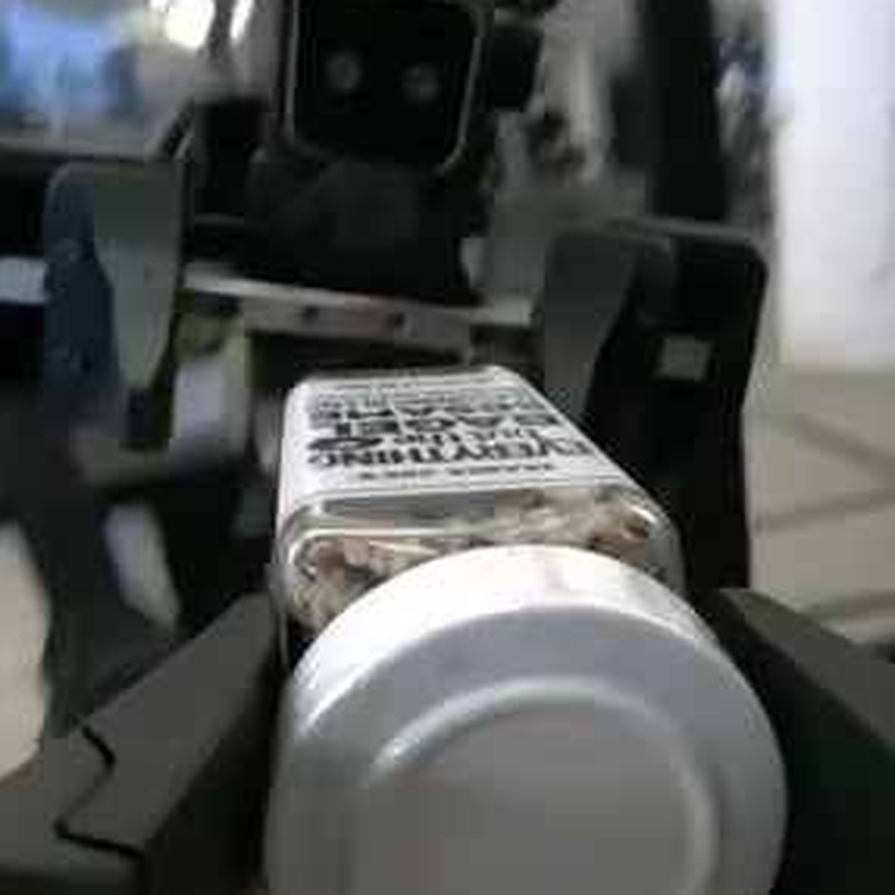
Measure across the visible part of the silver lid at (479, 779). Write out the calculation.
Physical size ≈ 4.2 cm
Edges: (273, 779), (783, 779)
Size in pixels = 783 − 273 = 510 px
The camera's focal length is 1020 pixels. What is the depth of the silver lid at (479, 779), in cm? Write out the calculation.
Depth = focal length × physical size / size in pixels = 1020 × 4.2 / 510 = 8.4 cm
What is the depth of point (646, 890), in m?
0.08
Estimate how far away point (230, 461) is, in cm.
102.6
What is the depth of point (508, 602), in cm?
8.0
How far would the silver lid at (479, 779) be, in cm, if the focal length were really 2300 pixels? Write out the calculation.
Depth = focal length × physical size / size in pixels = 2300 × 4.2 / 510 = 18.9 cm
